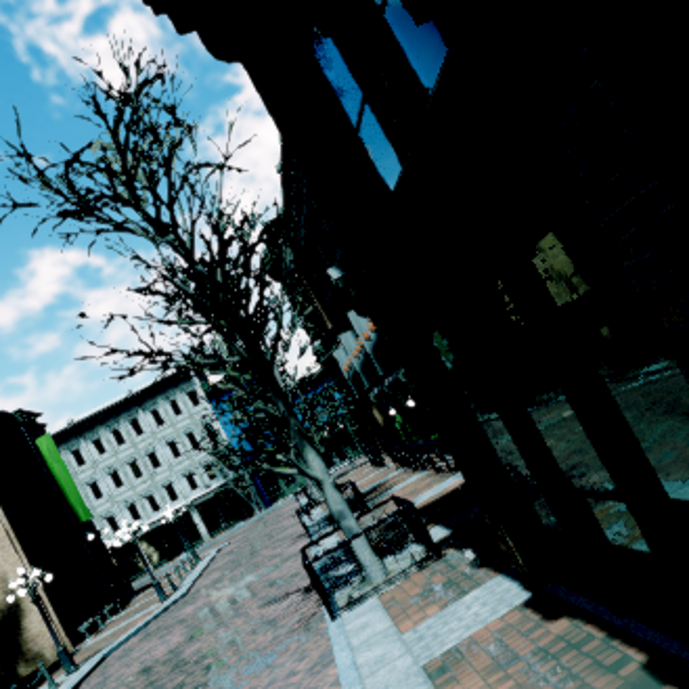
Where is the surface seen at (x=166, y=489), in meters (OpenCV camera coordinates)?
(-14.24, 11.95, 54.68)

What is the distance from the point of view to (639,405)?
3.84 m

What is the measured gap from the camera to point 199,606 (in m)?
21.4

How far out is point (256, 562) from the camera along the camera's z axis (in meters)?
24.7

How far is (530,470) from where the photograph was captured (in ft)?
19.0

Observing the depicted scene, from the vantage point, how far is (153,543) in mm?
53789

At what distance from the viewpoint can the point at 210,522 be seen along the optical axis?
54467mm

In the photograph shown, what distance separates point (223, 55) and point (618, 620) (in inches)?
291

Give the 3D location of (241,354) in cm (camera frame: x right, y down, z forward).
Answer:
(-173, 23, 1164)

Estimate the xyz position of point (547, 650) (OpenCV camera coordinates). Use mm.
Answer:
(1843, 2781, 5807)

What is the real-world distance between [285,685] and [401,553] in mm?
3955

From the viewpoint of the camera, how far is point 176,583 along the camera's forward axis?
32002mm

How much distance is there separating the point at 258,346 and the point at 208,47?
5102 millimetres

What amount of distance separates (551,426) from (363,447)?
49675 mm

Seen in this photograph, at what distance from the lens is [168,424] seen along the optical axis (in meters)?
55.6

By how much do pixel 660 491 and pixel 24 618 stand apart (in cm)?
3035

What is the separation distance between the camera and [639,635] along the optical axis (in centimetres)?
502
